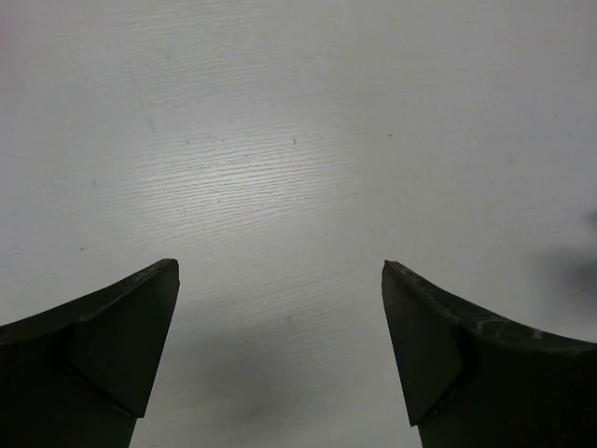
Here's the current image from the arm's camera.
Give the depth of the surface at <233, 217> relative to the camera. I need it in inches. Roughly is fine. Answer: Depth: 12 inches.
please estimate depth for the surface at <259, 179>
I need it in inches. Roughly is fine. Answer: Somewhere near 12 inches.
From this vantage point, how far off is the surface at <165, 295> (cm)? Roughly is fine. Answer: 14 centimetres.
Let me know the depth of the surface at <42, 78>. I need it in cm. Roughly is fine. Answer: I'd say 28 centimetres.
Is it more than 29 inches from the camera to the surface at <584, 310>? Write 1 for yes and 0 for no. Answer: 0
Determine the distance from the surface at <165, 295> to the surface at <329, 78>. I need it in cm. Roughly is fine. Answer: Close to 26 centimetres.
